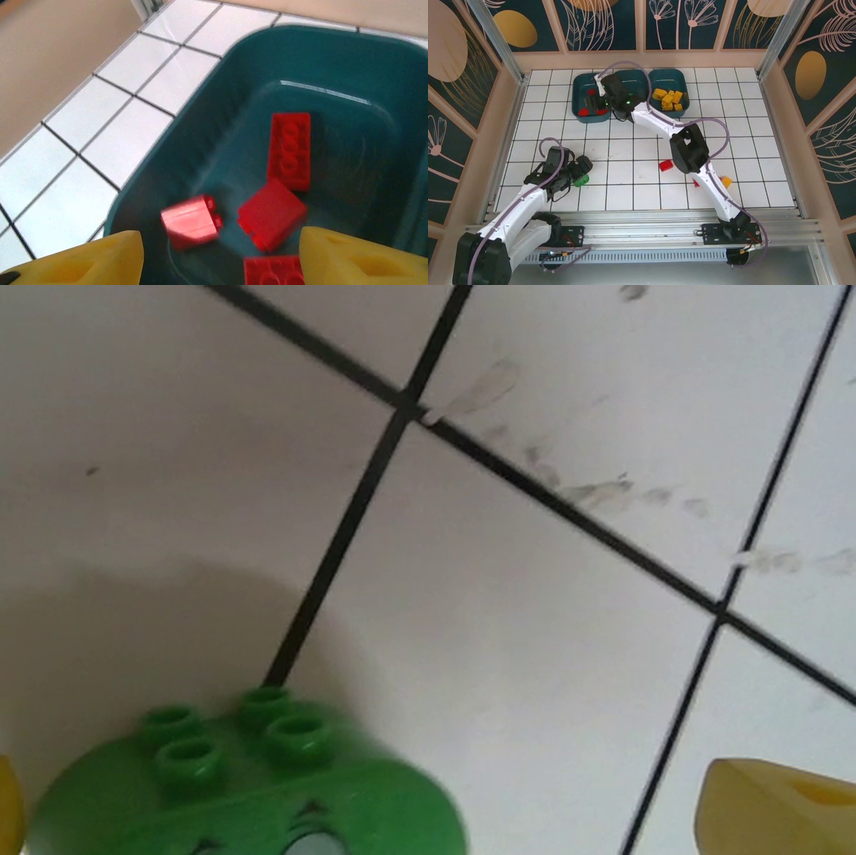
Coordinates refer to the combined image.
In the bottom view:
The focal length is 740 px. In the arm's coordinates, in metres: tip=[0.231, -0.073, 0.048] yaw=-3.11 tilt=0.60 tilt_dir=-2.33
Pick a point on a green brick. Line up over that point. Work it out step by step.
Green brick: pixel (251, 844)
Going straight down, the gripper lands at: (337, 774)
Gap right in the picture ~ -0.012 m
Gap up in the picture ~ -0.007 m
Picture right, in the arm's axes = (cos(yaw), sin(yaw)) = (cos(-3.11), sin(-3.11)) = (-1.000, -0.032)
Picture up, in the arm's axes = (-sin(yaw), cos(yaw)) = (0.032, -1.000)
Move = gap right * picture right + gap up * picture up = -0.012 * (-1.000, -0.032) + (-0.007) * (0.032, -1.000) = (0.012, 0.007) m
Goal = tip + move = (0.231, -0.073) + (0.012, 0.007) = (0.243, -0.066) m
Distance to move = sqrt(0.012**2 + 0.007**2) = 0.014 m
Already lined up (within 0.02 m)? 0.014 < 0.02, so yes
